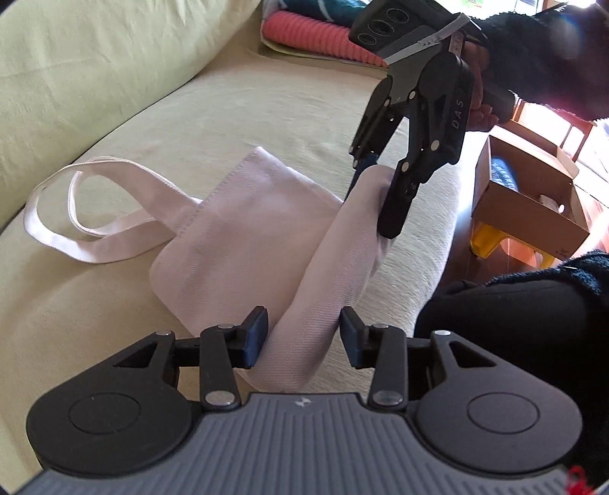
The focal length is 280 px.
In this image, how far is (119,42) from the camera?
12.20 inches

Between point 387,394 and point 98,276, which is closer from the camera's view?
point 387,394

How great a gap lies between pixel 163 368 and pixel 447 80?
0.183 m

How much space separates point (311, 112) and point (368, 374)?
343 millimetres

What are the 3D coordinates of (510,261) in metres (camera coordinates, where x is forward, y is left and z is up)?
(0.692, -0.599, -0.035)

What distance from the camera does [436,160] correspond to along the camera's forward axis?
5.49 inches

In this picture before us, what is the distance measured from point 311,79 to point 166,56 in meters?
0.291

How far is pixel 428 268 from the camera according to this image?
0.229m

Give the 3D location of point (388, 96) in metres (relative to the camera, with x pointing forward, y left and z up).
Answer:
(0.189, -0.062, 0.115)

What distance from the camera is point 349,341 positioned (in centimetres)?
11.1

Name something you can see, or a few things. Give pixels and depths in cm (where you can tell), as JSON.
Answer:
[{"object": "yellow stool", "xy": [487, 236], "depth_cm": 66.1}, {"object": "pale pink cloth shopping bag", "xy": [247, 236]}, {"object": "cardboard box", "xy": [533, 213], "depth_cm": 49.3}, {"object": "light green sofa seat", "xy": [228, 106], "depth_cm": 39.4}, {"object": "handles", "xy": [95, 228], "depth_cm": 24.9}]

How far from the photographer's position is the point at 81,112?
31.5 cm

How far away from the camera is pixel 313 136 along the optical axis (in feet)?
1.099

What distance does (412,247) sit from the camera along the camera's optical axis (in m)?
0.237

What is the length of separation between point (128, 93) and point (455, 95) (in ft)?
1.675

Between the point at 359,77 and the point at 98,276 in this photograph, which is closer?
the point at 98,276

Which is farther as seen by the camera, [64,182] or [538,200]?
[538,200]

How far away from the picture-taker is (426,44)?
13.9cm
